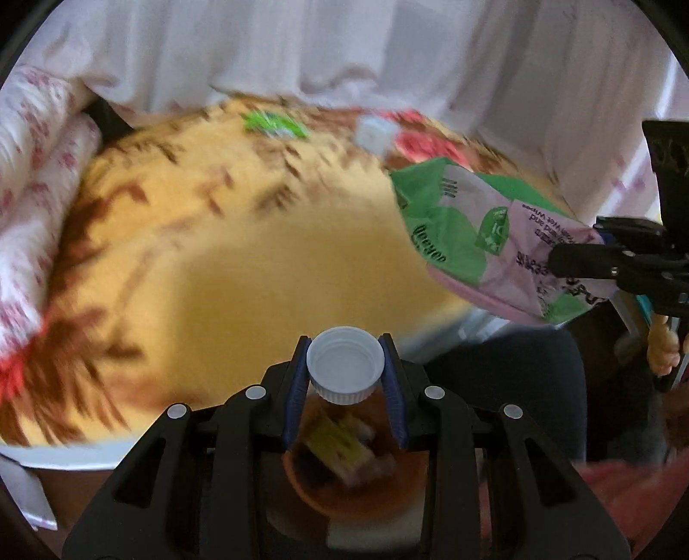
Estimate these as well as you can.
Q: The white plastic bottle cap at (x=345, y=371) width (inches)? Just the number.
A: 1.2
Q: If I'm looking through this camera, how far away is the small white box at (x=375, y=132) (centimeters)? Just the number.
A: 43.8
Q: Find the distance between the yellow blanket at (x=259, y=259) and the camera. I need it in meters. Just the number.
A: 0.231
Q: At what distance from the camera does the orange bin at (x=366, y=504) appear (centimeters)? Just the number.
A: 32.7
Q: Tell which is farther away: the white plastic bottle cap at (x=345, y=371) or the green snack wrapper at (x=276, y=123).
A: green snack wrapper
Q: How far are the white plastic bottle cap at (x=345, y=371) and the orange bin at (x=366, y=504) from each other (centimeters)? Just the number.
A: 41.4
